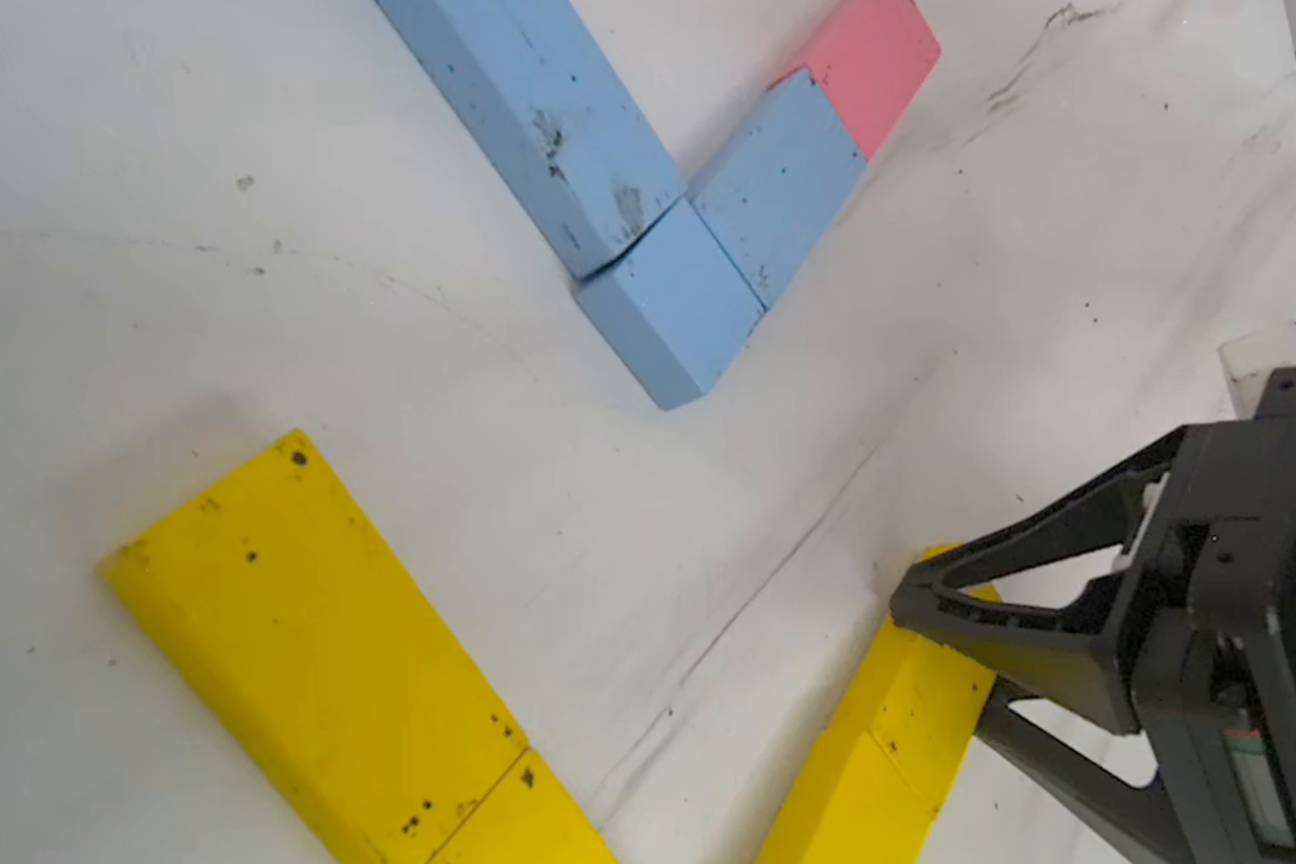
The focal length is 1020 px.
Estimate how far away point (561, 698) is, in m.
0.19
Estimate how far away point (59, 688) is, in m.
0.14
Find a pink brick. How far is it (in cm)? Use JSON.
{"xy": [870, 43], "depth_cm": 27.3}
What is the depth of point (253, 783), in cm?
15.2
